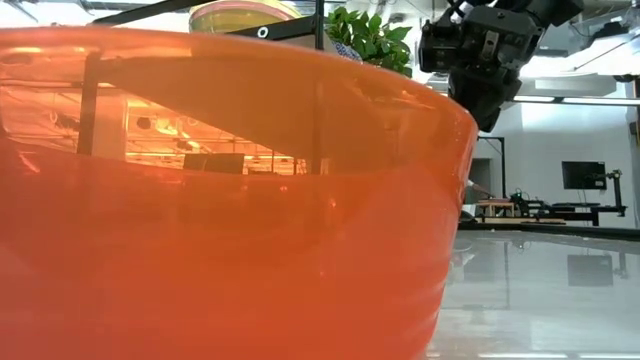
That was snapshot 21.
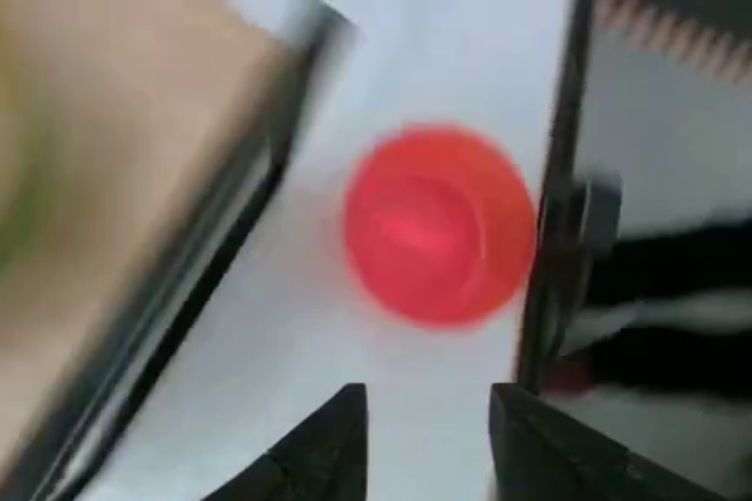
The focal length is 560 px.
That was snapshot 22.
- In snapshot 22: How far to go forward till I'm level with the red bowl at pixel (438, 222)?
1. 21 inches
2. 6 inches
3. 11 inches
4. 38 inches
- 3
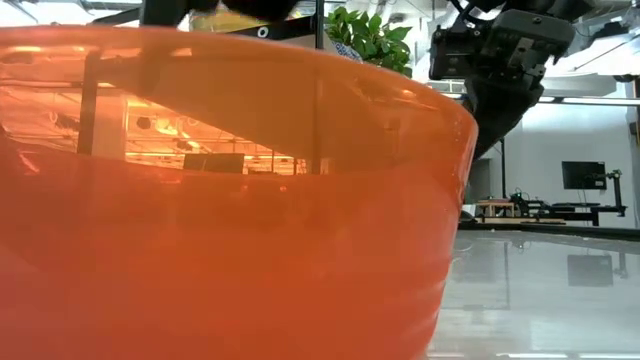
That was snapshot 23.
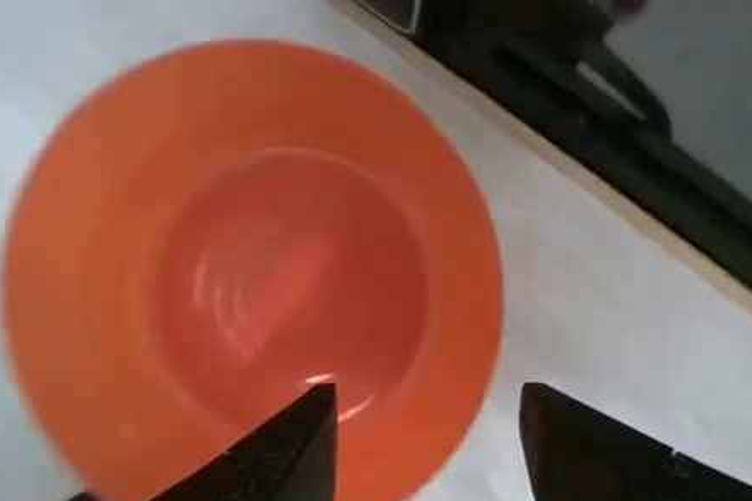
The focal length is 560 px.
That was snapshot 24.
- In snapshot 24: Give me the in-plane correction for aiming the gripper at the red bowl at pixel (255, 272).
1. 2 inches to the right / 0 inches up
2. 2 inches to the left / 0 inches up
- 2
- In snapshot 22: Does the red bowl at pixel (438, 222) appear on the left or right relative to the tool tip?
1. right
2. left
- 1
